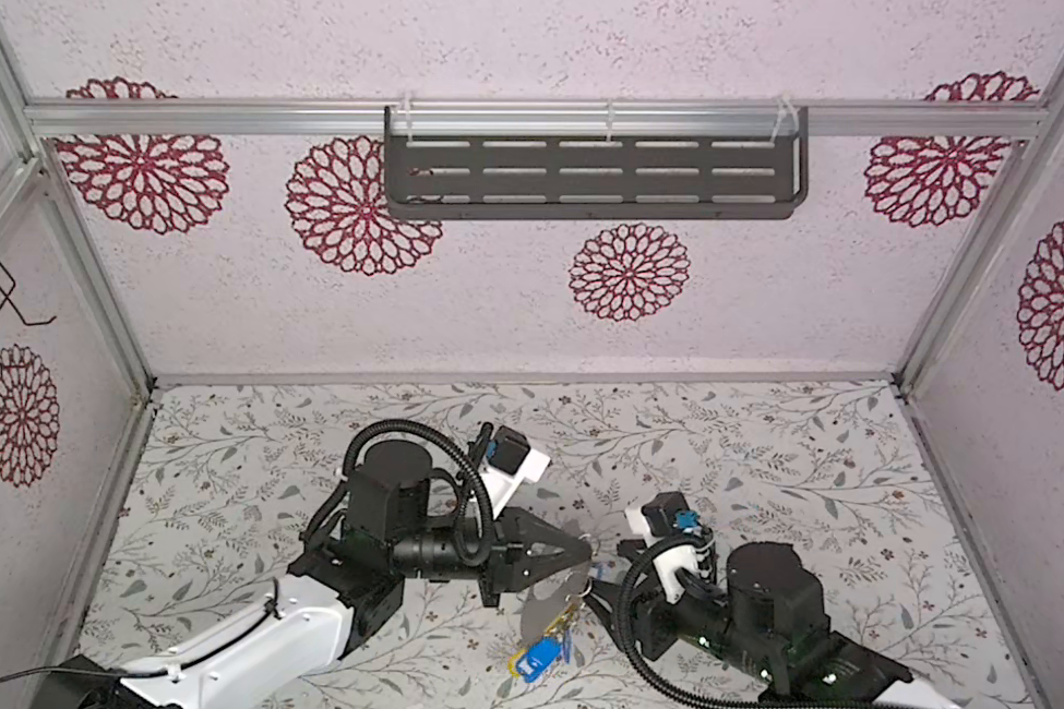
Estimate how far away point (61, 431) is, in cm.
106.6
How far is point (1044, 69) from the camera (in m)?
0.921
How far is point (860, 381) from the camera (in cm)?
125.1
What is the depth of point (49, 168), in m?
0.981
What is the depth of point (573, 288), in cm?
117.4
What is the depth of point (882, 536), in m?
1.063
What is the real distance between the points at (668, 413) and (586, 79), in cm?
48.5
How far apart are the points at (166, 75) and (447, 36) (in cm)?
32.6
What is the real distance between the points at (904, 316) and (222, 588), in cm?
103.4
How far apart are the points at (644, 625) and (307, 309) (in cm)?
72.1
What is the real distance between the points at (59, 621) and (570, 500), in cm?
68.0
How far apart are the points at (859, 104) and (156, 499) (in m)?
1.015
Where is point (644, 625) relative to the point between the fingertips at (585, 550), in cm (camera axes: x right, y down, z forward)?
4.5, 5.9, -4.9
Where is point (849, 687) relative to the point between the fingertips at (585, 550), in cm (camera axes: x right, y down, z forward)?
17.7, 8.4, -15.2
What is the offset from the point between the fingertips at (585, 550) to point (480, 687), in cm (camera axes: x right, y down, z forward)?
-9.9, 17.9, 18.2
